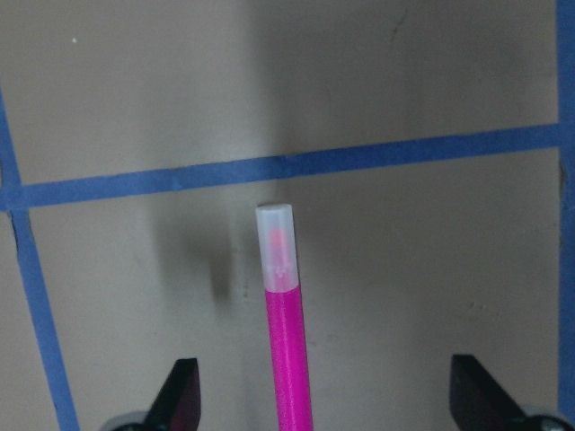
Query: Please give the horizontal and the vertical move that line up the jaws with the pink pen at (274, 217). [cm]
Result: Move the gripper 1.9 centimeters to the left and 5.5 centimeters up.
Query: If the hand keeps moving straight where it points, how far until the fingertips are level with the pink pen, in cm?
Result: About 2.3 centimeters along the axis.
